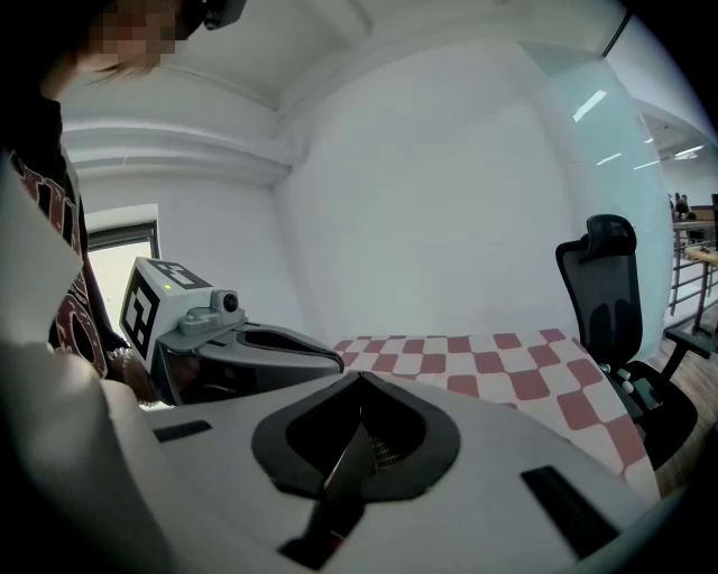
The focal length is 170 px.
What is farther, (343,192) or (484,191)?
(343,192)

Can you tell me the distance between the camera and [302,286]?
5.204 ft

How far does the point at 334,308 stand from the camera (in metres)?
1.449

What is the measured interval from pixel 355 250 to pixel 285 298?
2.762 ft

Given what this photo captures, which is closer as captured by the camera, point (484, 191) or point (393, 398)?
point (393, 398)

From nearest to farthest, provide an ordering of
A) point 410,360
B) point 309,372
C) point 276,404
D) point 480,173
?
1. point 276,404
2. point 309,372
3. point 410,360
4. point 480,173

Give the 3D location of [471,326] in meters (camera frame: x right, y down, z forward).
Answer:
(0.686, 0.243, 0.940)

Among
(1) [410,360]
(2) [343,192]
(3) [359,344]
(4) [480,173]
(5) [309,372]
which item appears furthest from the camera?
(2) [343,192]

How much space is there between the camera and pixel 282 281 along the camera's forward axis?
1.528 metres

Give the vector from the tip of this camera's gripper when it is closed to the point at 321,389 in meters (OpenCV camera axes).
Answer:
(-0.015, 0.003, -0.023)

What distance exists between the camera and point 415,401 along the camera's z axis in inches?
2.64

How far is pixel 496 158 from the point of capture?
634 millimetres

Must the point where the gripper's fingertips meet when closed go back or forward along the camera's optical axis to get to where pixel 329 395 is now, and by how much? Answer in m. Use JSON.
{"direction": "back", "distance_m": 0.029}

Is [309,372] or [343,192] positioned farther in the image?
[343,192]

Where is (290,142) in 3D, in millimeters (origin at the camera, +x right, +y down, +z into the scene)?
(-679, -1372, 1245)

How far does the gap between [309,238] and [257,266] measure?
0.511m

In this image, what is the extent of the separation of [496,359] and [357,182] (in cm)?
121.1

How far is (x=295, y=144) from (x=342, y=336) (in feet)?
6.016

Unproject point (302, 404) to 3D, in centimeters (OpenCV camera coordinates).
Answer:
(-2.7, 5.2, 6.5)

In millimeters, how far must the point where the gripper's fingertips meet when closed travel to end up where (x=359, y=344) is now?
524

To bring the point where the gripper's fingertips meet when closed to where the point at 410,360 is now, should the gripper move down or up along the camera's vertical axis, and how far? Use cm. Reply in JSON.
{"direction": "down", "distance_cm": 14.9}

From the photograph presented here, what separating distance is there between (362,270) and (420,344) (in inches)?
31.31

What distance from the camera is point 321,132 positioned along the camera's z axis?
3.545ft

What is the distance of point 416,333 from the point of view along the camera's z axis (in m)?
1.136

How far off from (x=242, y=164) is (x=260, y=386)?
162.4cm

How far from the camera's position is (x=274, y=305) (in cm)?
142.4

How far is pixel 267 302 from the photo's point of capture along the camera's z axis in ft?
4.484
